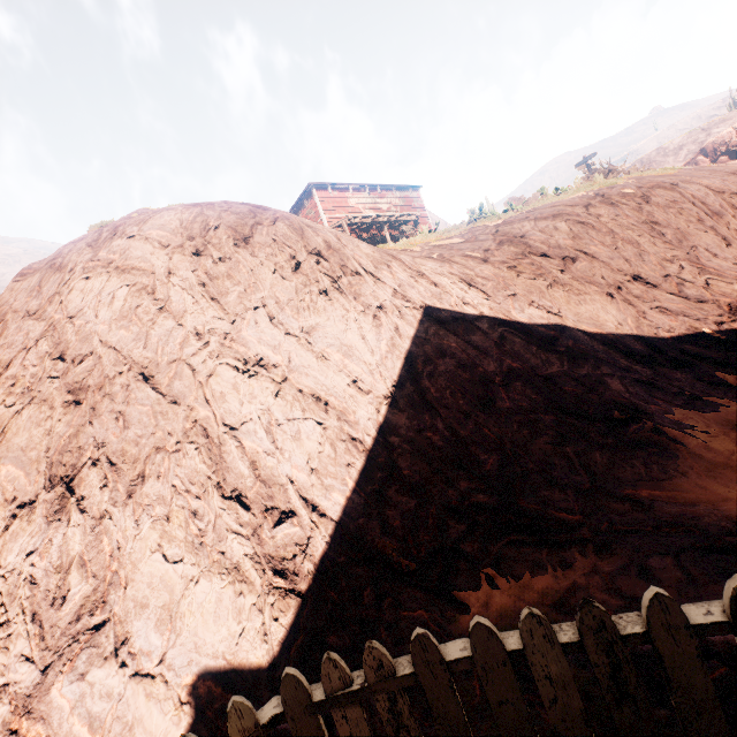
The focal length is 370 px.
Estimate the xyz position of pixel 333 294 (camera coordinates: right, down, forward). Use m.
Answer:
(-0.57, -1.20, 5.95)

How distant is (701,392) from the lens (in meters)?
5.15

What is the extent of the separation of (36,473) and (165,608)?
253 centimetres

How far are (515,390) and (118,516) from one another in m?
4.96

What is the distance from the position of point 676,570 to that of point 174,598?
13.5 feet

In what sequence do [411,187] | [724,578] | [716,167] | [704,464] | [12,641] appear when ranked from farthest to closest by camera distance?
[411,187] > [716,167] > [704,464] > [12,641] > [724,578]

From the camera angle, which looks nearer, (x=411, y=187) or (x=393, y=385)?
(x=393, y=385)

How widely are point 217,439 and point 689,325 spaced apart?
7514mm

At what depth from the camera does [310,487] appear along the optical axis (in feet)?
13.1

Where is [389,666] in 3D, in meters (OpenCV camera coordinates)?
(0.10, 1.40, 1.74)

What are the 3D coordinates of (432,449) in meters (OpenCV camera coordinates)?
(0.76, 0.97, 4.38)

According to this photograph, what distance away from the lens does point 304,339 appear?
5410 mm

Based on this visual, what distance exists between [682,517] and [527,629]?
8.75ft

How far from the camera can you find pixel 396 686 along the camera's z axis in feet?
5.67

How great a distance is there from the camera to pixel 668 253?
724 centimetres

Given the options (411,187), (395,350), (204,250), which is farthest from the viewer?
(411,187)

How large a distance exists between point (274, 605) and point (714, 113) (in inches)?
4105

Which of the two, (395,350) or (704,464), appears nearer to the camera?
(704,464)

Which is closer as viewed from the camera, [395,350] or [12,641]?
[12,641]

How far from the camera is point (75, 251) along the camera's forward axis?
7676mm

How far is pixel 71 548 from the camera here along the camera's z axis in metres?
3.69

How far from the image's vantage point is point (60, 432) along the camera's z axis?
15.3 feet

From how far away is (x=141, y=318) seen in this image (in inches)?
225
